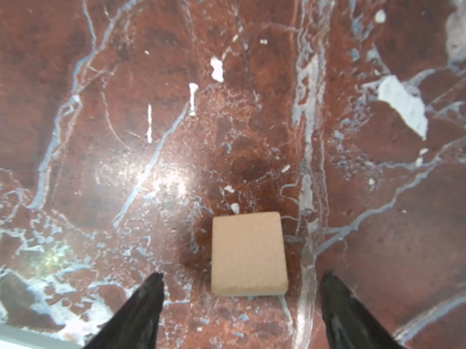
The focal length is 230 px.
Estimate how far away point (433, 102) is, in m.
0.088
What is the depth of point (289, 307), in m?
0.111
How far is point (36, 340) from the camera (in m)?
0.127
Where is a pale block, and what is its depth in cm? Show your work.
Location: (248, 260)
Endpoints: (211, 256), (284, 252)
Size in pixels = sqrt((284 - 211)^2 + (256 - 252)^2) = 73 px
Physical size: about 2.9 cm
Distance from the camera = focal length * physical size / size in pixels = 230 * 2.9 / 73 = 9.1 cm
